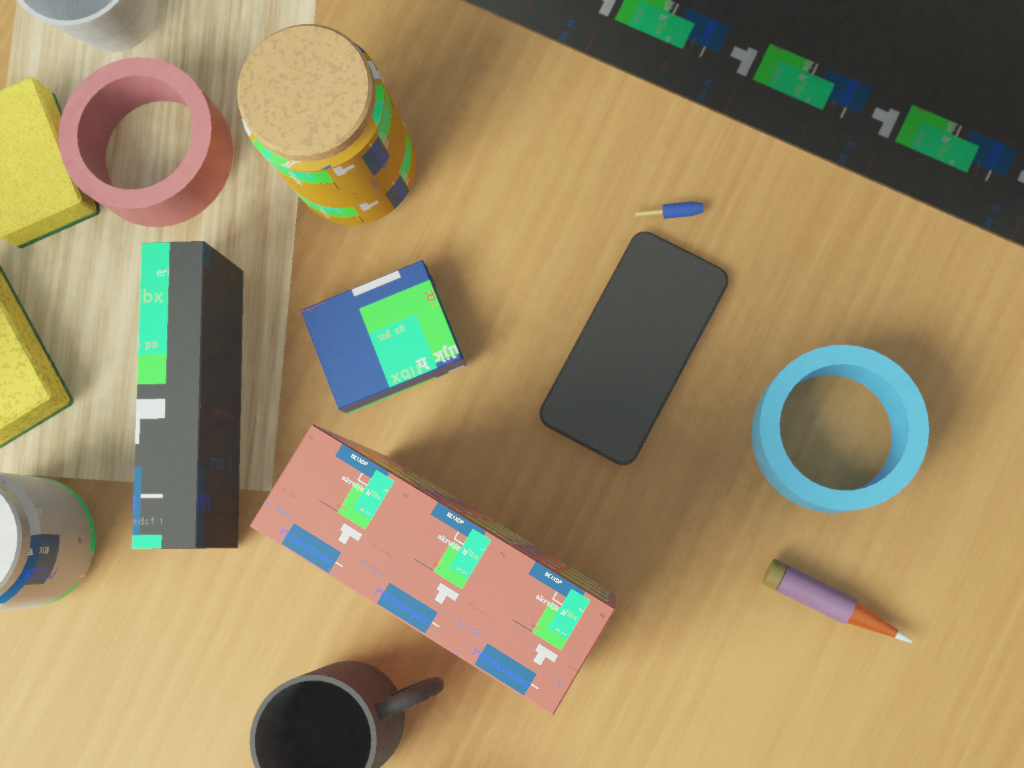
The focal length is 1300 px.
Operator: What distance is the mug @ (335, 718) from the camera at? Answer in a sentence.
Robot: The estimated depth of the mug @ (335, 718) from the camera is 81.8 cm.
Operator: Which is closer to the camera if you compare the surface at (57, 132) and the jar @ (327, 123)? Answer in a sentence.
Robot: Between the jar @ (327, 123) and the surface at (57, 132), the nearer to the camera turns out to be the jar @ (327, 123).
Operator: Say whether the box @ (383, 337) is located less than 43 cm from the camera that shot this. Return a boolean.
Robot: False
Operator: The surface at (144, 381) is how far from the camera? Answer in a sentence.
Robot: The camera's distance to the surface at (144, 381) comes out to 77.2 cm.
Operator: What's the camera's distance to the surface at (252, 379)? Answer in a sentence.
Robot: The distance between the lens and the surface at (252, 379) is 85.4 cm.
Operator: What's the distance to the surface at (438, 478) from the camera position? Answer in a sentence.
Robot: In this image, the depth of the surface at (438, 478) is roughly 83.7 cm.
Operator: Tell me the distance from the camera to the surface at (153, 708). Answer in a sentence.
Robot: Looking through the camera, the surface at (153, 708) is about 83.2 cm away.
Operator: So how far away from us is the surface at (19, 496) in this picture? Answer in a sentence.
Robot: The range from the camera to the surface at (19, 496) is 76.5 cm.
